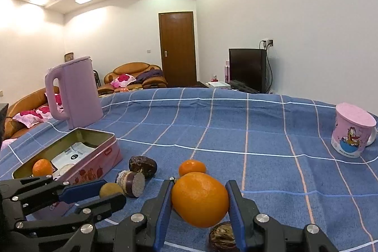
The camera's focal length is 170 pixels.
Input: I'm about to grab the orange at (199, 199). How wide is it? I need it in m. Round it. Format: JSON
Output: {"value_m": 0.04}
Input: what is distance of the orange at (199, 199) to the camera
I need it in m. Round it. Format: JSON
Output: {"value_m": 0.10}
